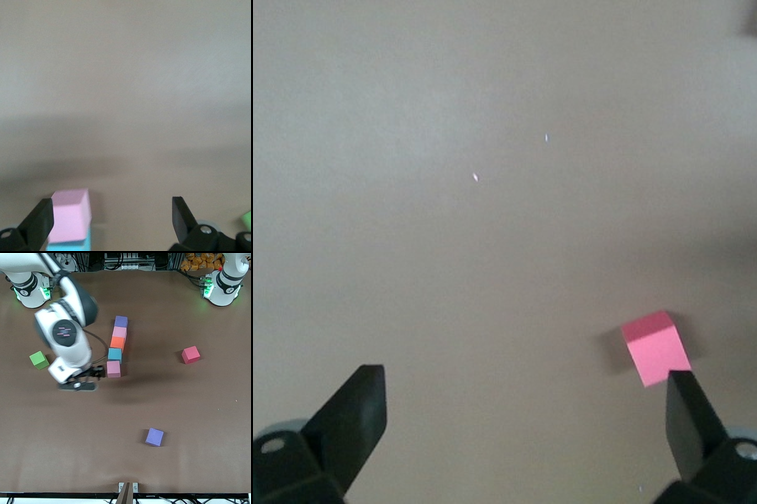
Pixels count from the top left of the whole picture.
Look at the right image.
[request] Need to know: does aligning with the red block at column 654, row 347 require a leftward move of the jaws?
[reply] No.
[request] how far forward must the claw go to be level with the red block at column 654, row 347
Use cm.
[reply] 39
